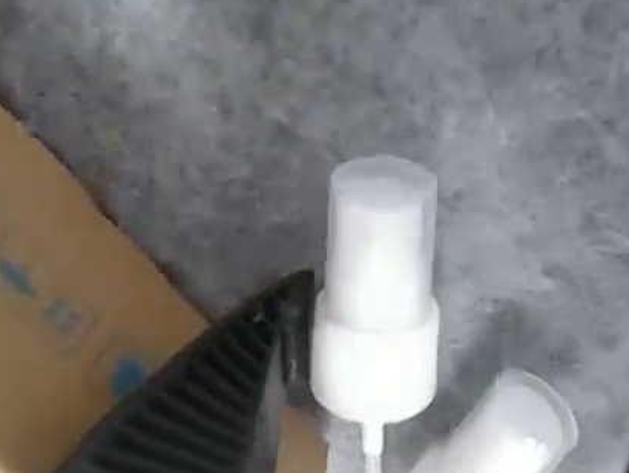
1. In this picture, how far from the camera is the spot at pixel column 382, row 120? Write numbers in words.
twelve centimetres
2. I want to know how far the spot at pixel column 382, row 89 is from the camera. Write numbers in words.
eleven centimetres
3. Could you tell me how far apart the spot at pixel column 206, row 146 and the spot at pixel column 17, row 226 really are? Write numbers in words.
three centimetres
